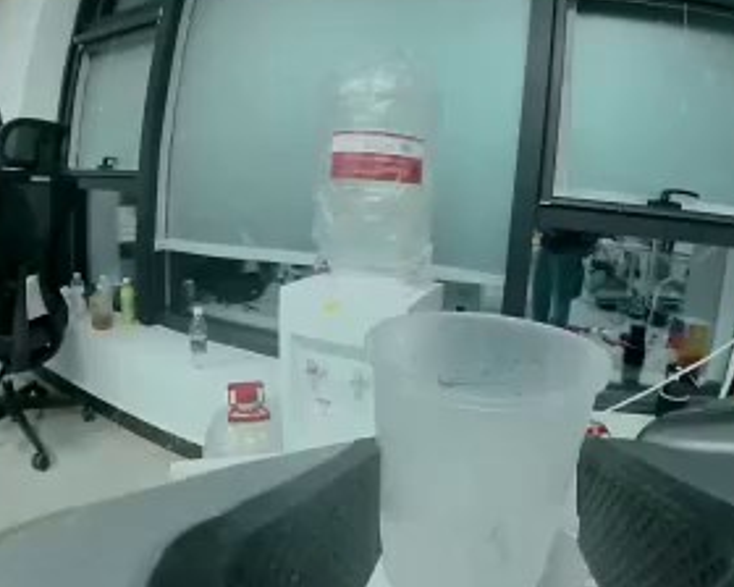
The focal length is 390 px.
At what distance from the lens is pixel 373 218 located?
807 millimetres

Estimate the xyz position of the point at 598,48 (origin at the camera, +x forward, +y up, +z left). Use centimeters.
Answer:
(98.7, 81.0, -71.9)

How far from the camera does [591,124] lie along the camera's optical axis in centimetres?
105.2

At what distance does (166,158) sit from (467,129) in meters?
1.398

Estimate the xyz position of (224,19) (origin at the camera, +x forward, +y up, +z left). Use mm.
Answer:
(1571, 1187, 706)

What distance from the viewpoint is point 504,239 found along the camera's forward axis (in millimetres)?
1233

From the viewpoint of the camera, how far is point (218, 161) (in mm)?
1686

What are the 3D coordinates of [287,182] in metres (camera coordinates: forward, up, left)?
(1.558, 0.430, 0.324)

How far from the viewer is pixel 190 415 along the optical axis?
1.489 m

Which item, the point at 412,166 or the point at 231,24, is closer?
the point at 412,166

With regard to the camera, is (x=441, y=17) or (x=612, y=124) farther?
(x=441, y=17)

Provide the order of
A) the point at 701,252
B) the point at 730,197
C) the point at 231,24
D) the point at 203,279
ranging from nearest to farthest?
the point at 730,197 → the point at 701,252 → the point at 231,24 → the point at 203,279

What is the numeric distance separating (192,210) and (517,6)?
158.4cm

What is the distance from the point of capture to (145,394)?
1.591 meters

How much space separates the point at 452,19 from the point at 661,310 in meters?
1.353

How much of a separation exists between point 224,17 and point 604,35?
1.599m

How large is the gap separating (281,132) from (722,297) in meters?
1.850

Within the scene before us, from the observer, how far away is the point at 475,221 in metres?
1.266

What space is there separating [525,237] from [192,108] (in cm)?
156.4

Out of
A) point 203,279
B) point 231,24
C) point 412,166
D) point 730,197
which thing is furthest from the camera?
point 203,279

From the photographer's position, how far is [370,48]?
51.76 inches

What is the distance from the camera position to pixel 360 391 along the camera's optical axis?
2.877 feet
